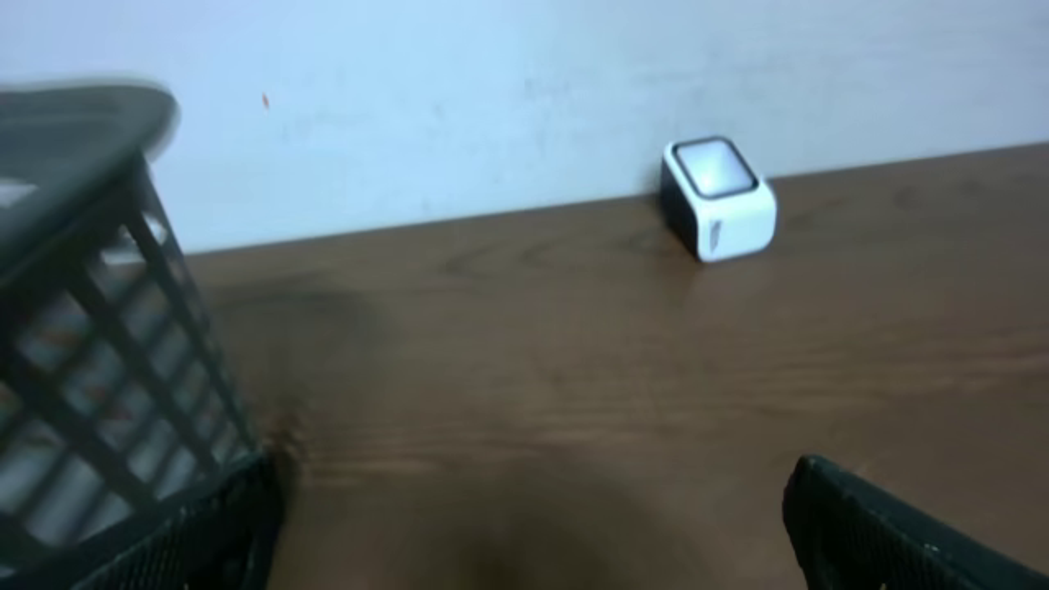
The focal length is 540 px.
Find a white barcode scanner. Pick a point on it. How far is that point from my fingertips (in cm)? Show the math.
Where the fingertips would meet: at (523, 484), depth ≈ 9.5 cm
White barcode scanner: at (715, 197), depth ≈ 53.5 cm
Ahead = object depth - fingertip depth = 53.5 - 9.5 = 44.0 cm
Right of the fingertips ≈ 18.9 cm
Down from the fingertips ≈ -13.2 cm
Distance = sqrt(ahead^2 + right^2 + down^2) = sqrt(44.0^2 + 18.9^2 + (-13.2)^2) = 49.7 cm
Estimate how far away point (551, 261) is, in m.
0.58
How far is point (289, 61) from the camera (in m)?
0.53
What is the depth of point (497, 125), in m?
0.60
